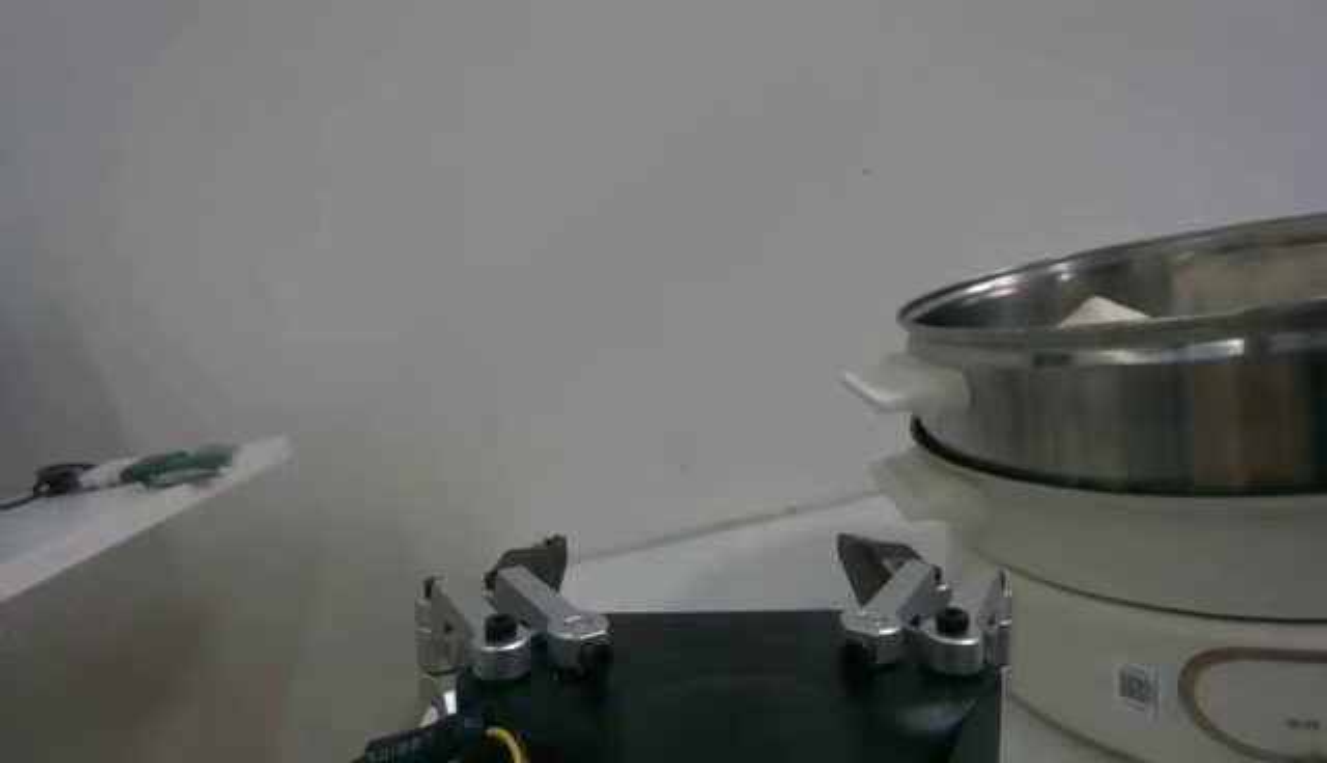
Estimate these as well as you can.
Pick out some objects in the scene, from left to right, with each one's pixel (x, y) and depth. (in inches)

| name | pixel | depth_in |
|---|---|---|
| white shelf | [42, 540] | 15.6 |
| white shelf | [784, 562] | 24.3 |
| white food piece | [1095, 309] | 16.7 |

